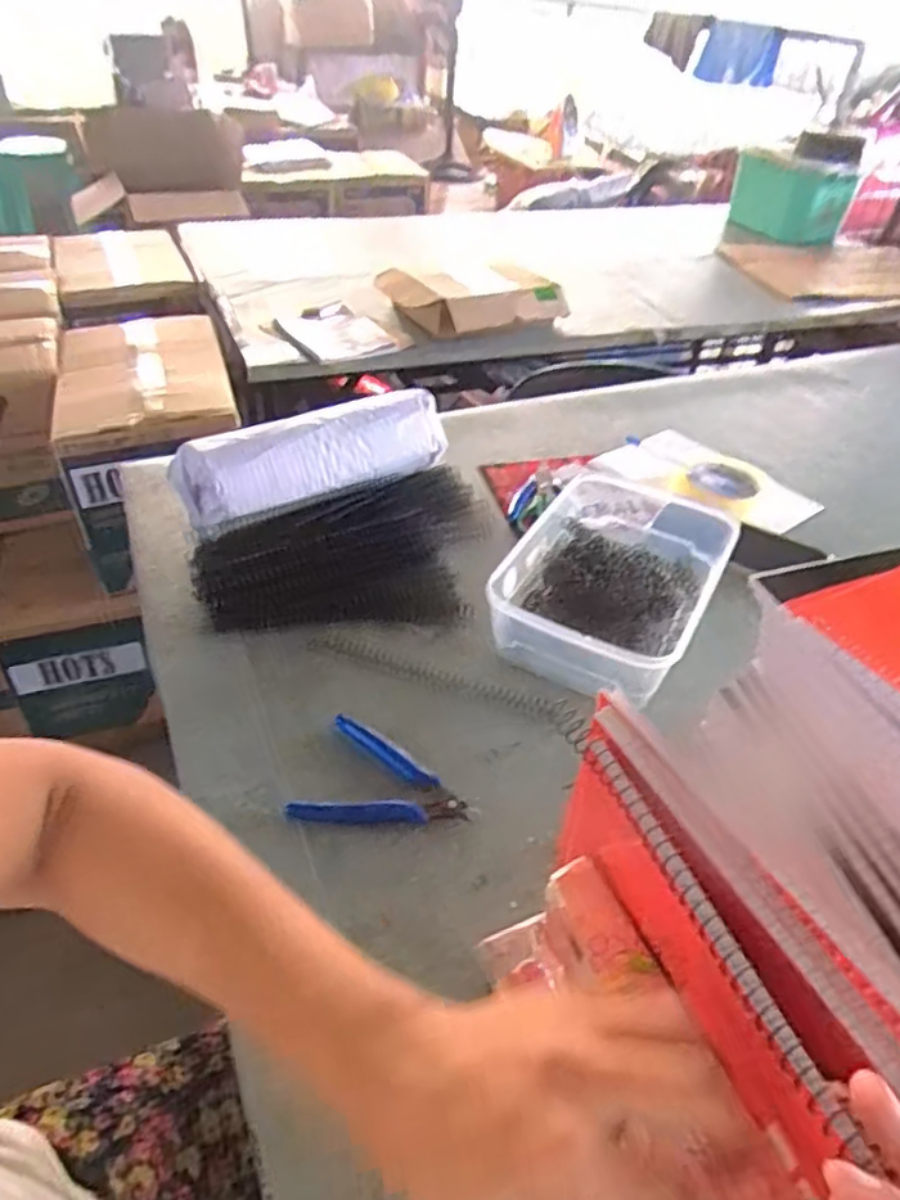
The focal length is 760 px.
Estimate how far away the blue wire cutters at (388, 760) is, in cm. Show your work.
Edge pixels: (284, 808), (468, 807)
Actual span ≈ 13.0 cm
Span in the image = sqrt((468 - 284)^2 + (808 - 807)^2) = 184 px
Depth = focal length * actual span / span in the image = 760 * 13.0 / 184 = 53.7 cm
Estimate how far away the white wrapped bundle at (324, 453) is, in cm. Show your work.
Edge pixels: (176, 493), (440, 416)
Actual span ≈ 27.3 cm
Span in the image = sqrt((440 - 176)^2 + (493 - 416)^2) = 275 px
Depth = focal length * actual span / span in the image = 760 * 27.3 / 275 = 75.4 cm
